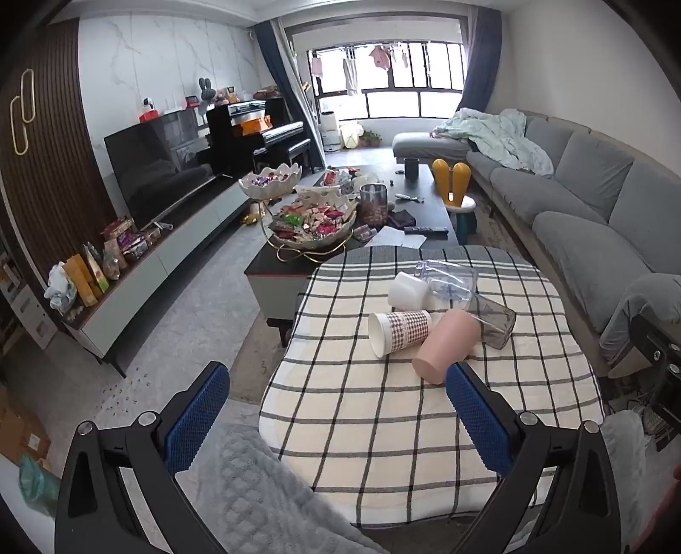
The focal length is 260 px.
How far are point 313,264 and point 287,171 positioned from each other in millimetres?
311

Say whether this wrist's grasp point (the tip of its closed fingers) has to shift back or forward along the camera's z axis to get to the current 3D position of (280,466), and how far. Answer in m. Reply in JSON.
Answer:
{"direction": "forward", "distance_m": 0.143}

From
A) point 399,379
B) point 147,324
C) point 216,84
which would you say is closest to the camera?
point 399,379

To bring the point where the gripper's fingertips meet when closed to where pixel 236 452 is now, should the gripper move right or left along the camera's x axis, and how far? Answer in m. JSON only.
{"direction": "left", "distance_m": 0.133}

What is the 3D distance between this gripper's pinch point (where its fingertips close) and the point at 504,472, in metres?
0.095

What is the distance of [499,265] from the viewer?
21.04 inches

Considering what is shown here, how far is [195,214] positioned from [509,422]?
1867 mm

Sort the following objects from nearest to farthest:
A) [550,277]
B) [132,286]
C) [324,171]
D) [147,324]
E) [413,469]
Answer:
[413,469]
[550,277]
[132,286]
[147,324]
[324,171]

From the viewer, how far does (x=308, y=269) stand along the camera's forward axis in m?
0.781

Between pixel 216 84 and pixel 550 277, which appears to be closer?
pixel 550 277

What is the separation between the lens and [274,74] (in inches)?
97.10

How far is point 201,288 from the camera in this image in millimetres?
1500

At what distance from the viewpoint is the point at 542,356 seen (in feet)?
1.130

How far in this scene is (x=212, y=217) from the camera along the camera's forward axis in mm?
1706

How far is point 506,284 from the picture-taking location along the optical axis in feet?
1.599

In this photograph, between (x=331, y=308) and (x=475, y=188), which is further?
(x=475, y=188)

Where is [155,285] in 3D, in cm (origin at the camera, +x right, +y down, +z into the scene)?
(-104.8, -2.3, 123.8)

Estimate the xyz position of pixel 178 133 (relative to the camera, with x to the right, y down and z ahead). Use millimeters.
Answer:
(-1258, -1229, 1503)

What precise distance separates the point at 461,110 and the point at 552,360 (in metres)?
3.067

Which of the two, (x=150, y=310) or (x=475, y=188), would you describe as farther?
(x=475, y=188)

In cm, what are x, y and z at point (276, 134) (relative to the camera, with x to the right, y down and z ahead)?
(-60.1, -152.2, 219.3)

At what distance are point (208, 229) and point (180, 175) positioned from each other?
1.856ft

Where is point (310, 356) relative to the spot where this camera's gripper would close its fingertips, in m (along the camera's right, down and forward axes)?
(-0.047, 0.078, 0.302)

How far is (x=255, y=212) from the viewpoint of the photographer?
7.086 feet

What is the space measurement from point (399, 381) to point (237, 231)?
6.671ft

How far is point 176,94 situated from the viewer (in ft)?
4.445

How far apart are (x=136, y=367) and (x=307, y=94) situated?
437.8 cm
